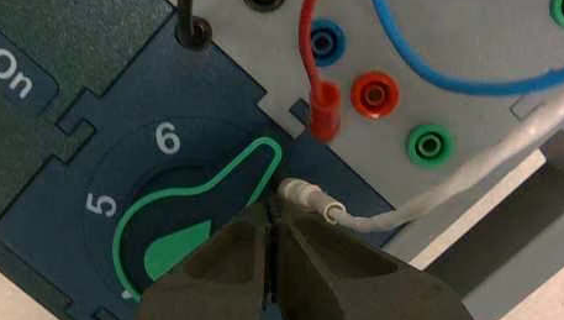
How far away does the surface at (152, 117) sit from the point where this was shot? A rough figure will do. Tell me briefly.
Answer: Roughly 16 cm.
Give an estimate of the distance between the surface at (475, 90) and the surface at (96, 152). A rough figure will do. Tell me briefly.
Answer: It comes to 12 cm.
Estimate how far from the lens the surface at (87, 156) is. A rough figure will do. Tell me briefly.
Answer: I'd say 16 cm.
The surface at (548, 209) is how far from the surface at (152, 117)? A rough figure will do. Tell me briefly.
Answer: Approximately 13 cm.
